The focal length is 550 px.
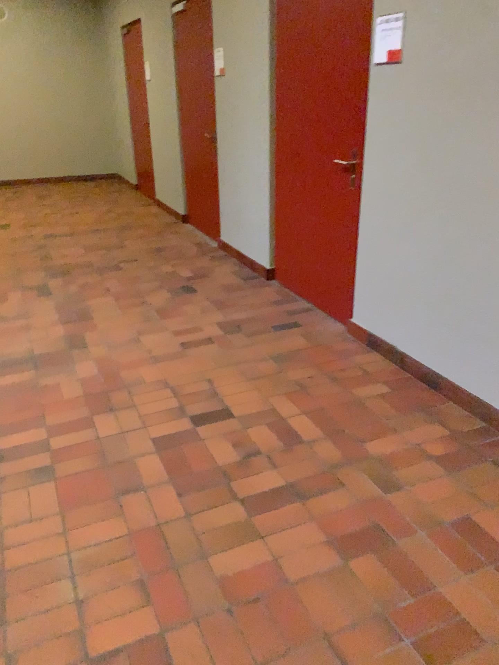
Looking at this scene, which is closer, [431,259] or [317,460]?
[317,460]

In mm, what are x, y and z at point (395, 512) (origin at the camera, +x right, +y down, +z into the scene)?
(521, 663, 1962)

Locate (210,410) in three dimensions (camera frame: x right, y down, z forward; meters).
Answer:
(-0.18, 0.40, 2.61)

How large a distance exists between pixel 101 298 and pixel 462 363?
256 centimetres

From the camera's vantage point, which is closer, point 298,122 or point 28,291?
point 298,122

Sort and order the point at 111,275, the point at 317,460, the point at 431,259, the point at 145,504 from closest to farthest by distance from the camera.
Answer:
1. the point at 145,504
2. the point at 317,460
3. the point at 431,259
4. the point at 111,275

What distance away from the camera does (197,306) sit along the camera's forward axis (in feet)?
12.6

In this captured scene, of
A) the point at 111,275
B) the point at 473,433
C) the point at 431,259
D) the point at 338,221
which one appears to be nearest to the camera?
the point at 473,433

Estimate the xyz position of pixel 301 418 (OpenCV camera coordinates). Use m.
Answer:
(0.24, 0.43, 2.54)

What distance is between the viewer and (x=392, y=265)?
9.59ft

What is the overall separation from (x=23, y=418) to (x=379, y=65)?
2.42 meters

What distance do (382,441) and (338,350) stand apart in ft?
2.91

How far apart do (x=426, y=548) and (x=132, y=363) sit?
1.82 metres

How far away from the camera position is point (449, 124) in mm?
2379

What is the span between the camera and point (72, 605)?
162 cm

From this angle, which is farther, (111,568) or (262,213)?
(262,213)

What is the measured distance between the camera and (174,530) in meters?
1.89

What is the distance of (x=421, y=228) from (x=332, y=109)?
103 cm

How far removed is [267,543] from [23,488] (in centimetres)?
97

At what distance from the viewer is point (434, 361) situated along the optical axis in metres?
2.74

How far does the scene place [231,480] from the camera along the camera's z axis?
7.00 ft

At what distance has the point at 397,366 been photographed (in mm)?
2951

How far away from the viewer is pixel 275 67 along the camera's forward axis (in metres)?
3.77
